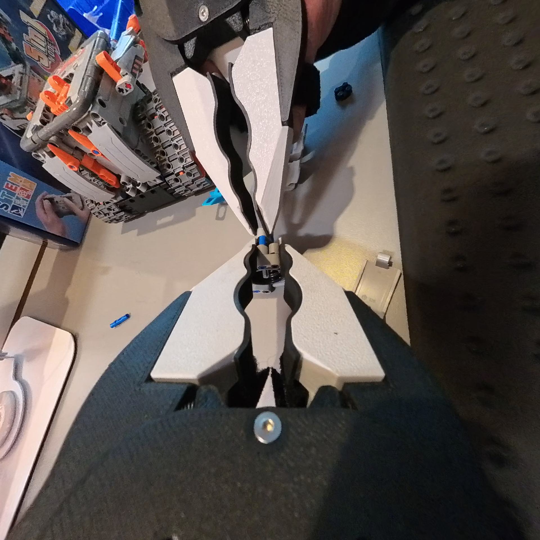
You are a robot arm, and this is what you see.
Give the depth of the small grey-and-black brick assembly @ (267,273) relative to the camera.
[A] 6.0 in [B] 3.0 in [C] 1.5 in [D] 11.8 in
A
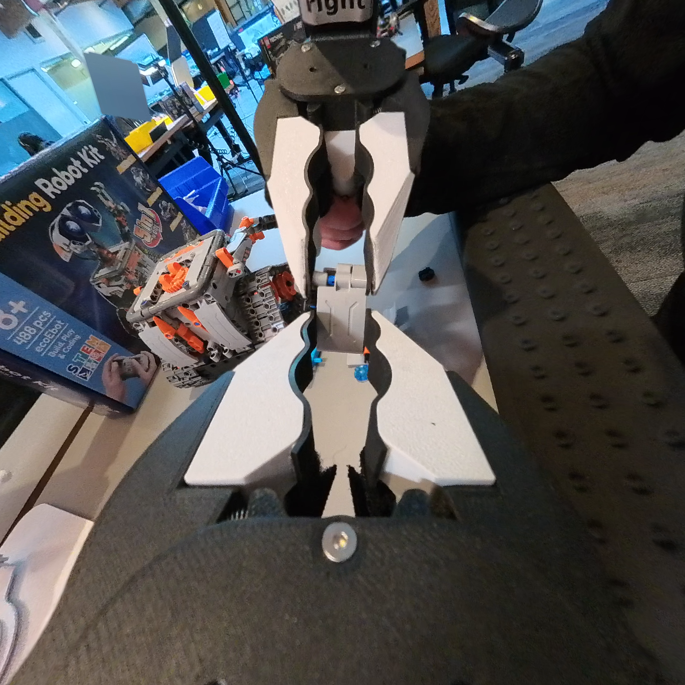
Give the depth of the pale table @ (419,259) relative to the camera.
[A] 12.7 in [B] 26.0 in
A
